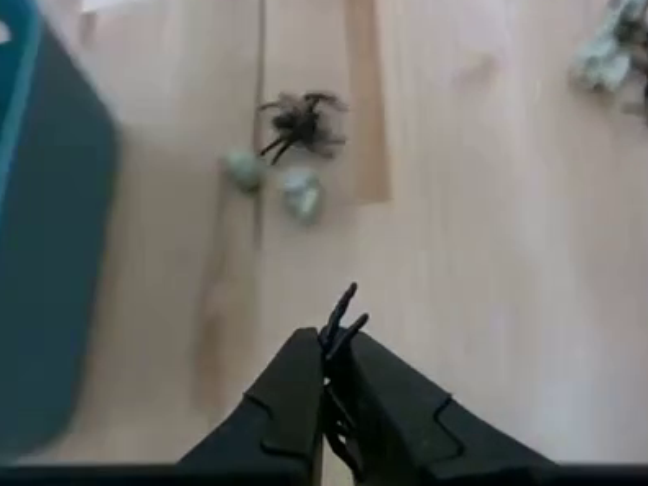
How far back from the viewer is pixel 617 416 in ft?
0.449

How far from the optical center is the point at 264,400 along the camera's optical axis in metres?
0.073

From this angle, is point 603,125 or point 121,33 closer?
point 603,125

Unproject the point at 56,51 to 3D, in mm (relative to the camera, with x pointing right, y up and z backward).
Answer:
(-80, 57, -153)

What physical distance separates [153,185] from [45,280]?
5.9 centimetres

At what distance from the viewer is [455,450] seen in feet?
0.201

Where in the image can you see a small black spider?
[339, 310]

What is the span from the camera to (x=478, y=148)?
6.72 inches

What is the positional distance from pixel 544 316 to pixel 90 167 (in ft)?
0.483

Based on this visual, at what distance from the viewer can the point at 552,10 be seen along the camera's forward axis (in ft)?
0.600

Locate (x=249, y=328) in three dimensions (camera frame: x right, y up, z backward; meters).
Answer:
(-0.024, -0.027, -0.165)

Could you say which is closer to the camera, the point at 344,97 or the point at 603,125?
the point at 603,125

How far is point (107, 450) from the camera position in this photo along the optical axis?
0.160m

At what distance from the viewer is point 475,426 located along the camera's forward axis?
6.8 cm

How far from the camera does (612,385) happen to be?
14.0 centimetres

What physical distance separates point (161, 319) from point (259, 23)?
121 mm

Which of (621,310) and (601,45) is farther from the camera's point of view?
(601,45)

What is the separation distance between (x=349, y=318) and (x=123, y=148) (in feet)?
0.367
